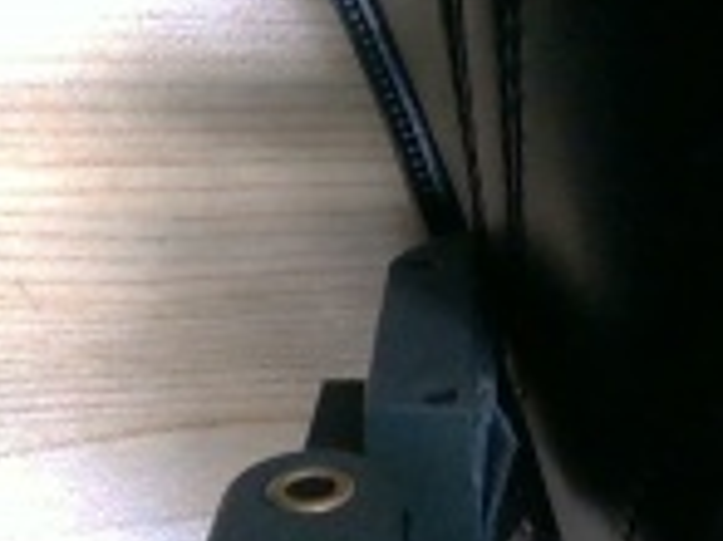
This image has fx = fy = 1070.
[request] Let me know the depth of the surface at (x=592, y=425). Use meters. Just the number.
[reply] 0.078
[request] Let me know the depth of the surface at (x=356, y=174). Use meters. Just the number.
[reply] 0.147
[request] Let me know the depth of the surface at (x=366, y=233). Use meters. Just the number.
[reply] 0.149
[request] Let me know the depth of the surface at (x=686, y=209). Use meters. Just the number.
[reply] 0.063
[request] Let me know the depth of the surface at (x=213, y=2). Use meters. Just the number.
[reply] 0.141
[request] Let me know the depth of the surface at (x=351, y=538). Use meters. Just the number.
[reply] 0.071
